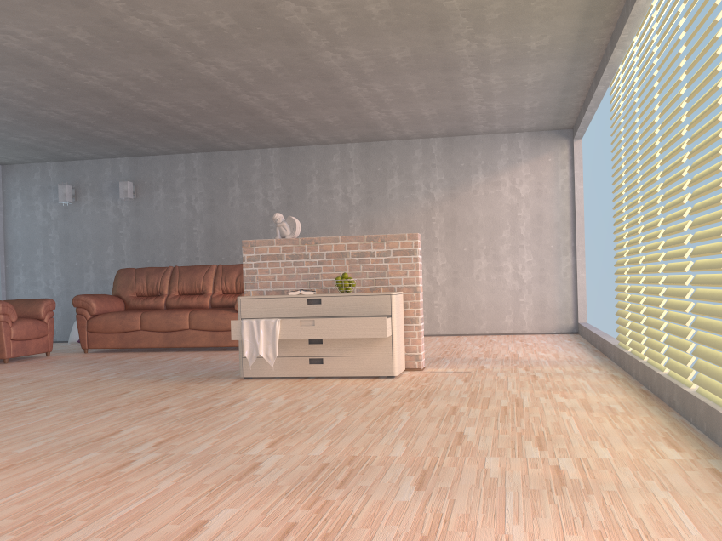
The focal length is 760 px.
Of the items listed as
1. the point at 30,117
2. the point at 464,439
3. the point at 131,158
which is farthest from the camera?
the point at 131,158

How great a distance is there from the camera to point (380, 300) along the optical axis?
17.6 ft

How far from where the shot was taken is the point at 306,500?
2.37 metres

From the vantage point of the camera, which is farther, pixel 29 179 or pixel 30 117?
pixel 29 179

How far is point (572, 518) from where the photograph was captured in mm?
2097

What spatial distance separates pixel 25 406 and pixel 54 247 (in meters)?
6.32

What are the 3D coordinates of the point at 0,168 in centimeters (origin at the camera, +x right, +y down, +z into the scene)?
(-498, -140, 1057)

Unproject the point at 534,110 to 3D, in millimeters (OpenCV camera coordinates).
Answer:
(1838, -1700, 8025)

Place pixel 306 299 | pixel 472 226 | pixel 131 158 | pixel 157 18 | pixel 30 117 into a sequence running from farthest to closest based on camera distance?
pixel 131 158
pixel 472 226
pixel 30 117
pixel 306 299
pixel 157 18

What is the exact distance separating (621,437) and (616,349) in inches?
108

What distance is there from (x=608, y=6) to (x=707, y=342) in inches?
109

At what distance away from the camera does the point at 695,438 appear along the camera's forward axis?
3072mm

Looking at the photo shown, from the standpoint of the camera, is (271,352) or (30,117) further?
(30,117)

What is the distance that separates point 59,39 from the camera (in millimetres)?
5424

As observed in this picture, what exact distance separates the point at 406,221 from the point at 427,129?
1207 mm

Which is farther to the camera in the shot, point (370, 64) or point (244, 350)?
point (370, 64)

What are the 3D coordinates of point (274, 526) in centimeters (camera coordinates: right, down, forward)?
(-24, 72, 212)

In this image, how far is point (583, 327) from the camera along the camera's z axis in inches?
329

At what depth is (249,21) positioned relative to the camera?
203 inches

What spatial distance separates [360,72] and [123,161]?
4955mm

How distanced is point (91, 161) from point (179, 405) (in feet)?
22.4

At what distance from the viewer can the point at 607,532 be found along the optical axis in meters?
1.97

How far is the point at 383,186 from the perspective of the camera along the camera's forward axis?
954 cm
